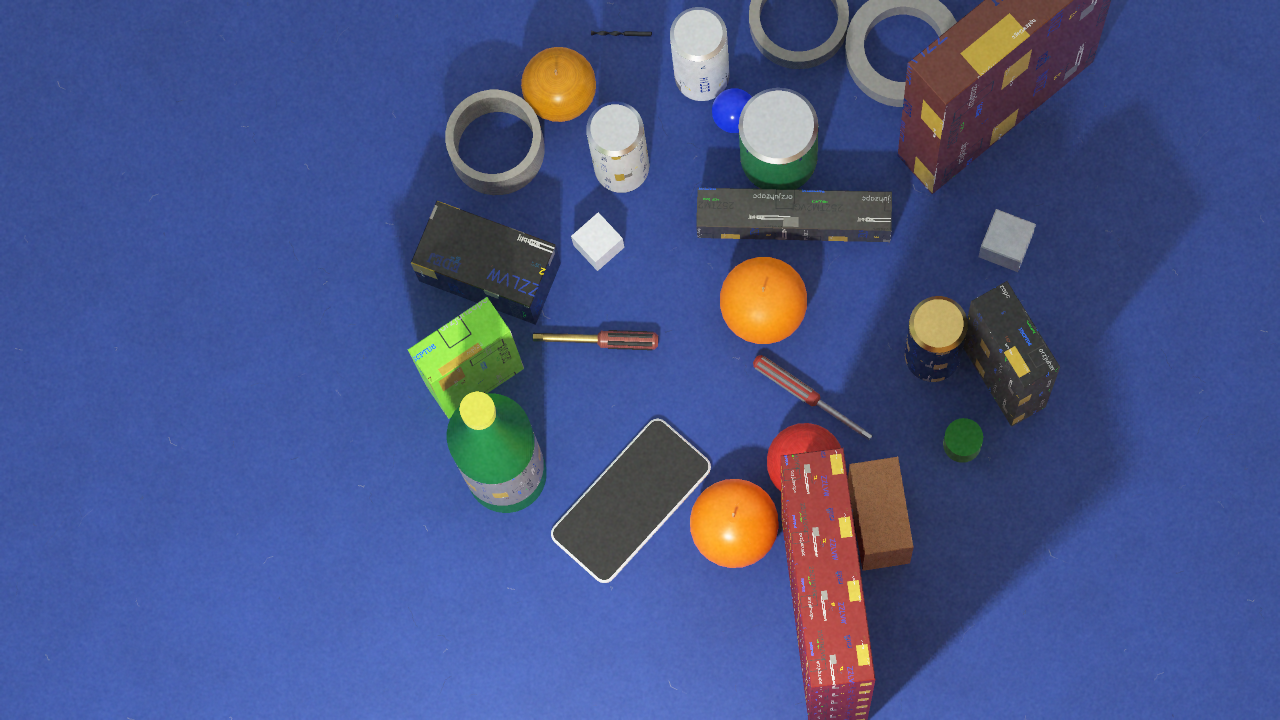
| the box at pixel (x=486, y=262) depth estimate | 311 centimeters |
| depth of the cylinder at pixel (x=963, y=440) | 309 centimeters |
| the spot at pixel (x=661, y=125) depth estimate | 321 centimeters |
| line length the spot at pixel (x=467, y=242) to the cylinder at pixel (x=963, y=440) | 50 centimeters |
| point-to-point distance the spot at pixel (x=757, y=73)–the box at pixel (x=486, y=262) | 33 centimeters |
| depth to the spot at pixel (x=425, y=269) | 312 centimeters |
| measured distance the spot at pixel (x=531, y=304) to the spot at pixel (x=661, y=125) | 24 centimeters |
